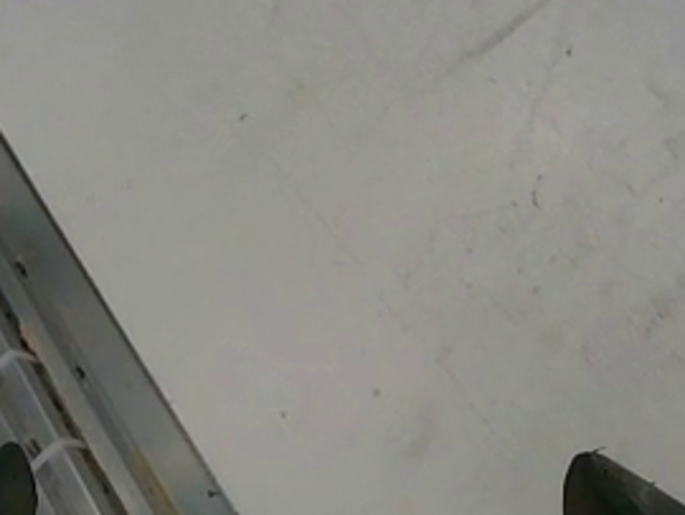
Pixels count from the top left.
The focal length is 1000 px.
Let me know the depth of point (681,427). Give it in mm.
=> about 301 millimeters
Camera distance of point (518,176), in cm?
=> about 35.8 centimeters
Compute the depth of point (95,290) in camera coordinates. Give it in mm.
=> about 436 millimeters
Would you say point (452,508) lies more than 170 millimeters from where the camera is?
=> yes
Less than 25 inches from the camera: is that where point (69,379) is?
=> yes
